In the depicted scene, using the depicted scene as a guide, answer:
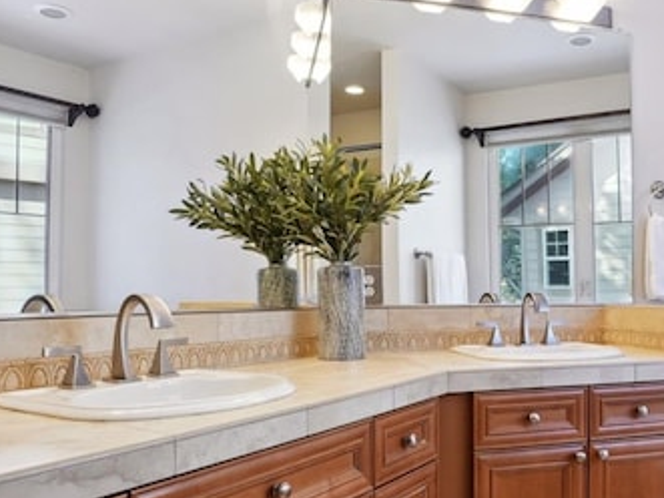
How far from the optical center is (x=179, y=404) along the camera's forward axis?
110 cm

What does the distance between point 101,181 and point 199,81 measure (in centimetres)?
43

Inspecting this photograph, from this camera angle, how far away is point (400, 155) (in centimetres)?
230

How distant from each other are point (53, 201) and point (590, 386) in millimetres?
1443

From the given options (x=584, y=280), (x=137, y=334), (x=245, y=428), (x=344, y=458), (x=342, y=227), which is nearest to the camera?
(x=245, y=428)

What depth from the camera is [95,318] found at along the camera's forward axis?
1.53 meters

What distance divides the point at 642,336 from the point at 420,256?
2.74ft

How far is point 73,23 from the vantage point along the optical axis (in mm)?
1625

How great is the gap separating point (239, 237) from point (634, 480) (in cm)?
136

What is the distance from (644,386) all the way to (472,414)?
0.53 metres

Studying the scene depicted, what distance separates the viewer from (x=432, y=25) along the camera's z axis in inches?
95.0

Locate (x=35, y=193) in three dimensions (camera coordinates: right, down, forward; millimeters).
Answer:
(-647, -118, 1556)

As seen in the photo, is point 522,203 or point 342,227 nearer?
point 342,227

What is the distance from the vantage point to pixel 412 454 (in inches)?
59.3

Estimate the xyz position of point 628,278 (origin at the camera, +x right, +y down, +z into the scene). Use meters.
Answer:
(1.14, 0.11, 2.34)

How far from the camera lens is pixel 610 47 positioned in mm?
2435

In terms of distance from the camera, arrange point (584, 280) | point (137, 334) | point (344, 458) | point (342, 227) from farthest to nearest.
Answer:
point (584, 280), point (342, 227), point (137, 334), point (344, 458)

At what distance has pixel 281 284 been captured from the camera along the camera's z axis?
6.80ft

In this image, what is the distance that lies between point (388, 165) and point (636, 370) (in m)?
1.08

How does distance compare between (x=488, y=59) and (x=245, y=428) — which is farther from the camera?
(x=488, y=59)

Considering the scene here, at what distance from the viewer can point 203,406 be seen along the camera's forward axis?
1.10 meters

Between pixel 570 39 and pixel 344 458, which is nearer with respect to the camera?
pixel 344 458

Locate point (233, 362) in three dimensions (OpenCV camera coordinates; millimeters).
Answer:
(-263, 317, 1825)
